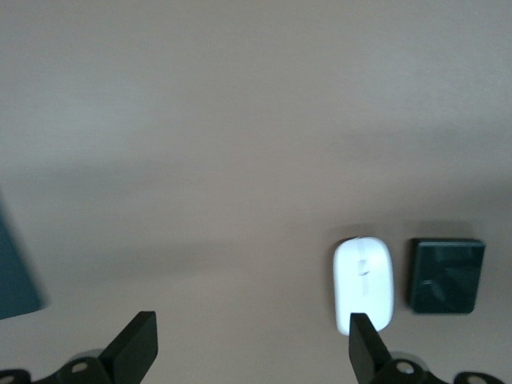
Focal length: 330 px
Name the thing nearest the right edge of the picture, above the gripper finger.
A dark, glossy square object
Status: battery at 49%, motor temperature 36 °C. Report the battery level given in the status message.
The battery level is 49%.
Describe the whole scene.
A plain, pale greyish surface is seen from above, with a white computer mouse and a dark, glossy square object beside each other at the lower right. Part of a dark blue-green object shows at the left edge. Two black gripper fingers reach in from the bottom.
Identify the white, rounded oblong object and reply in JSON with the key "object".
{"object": "computer mouse"}
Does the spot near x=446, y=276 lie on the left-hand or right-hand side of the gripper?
Right, judging by the image.
